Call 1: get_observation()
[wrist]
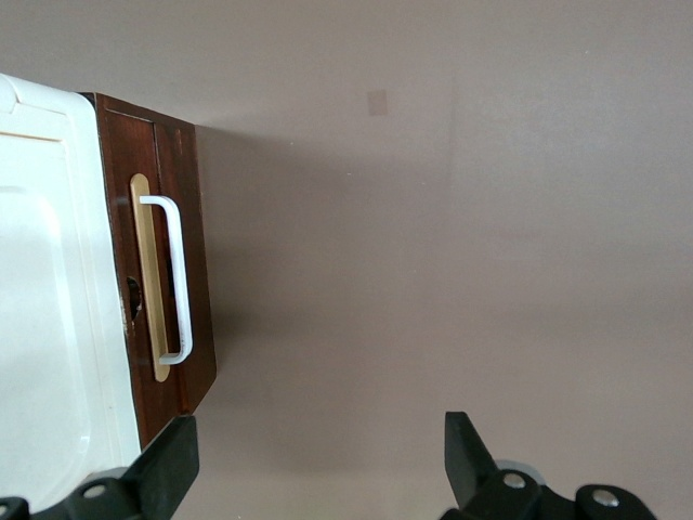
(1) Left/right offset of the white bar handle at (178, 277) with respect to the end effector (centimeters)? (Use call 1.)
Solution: left: 15.4 centimeters
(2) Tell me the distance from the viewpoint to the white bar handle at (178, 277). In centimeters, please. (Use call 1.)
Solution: approximately 40.9 centimeters
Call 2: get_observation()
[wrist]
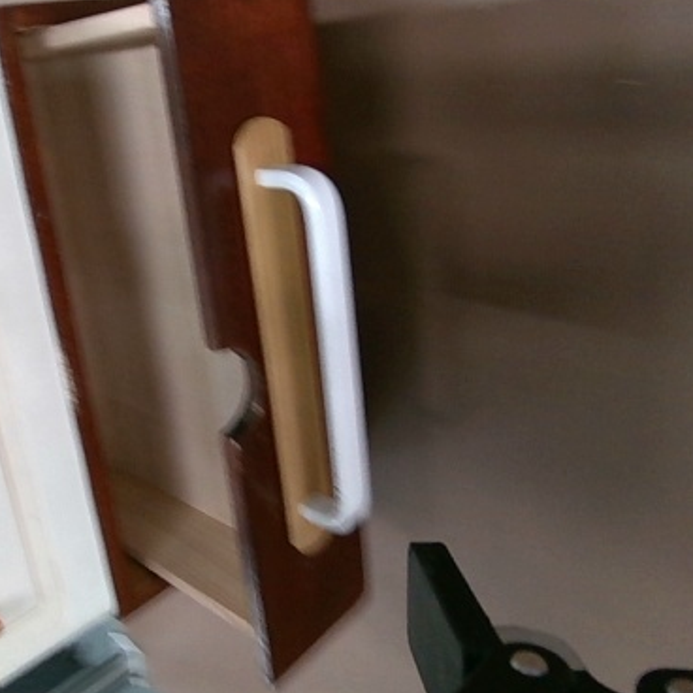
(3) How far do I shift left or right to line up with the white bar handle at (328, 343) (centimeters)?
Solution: right: 5.0 centimeters
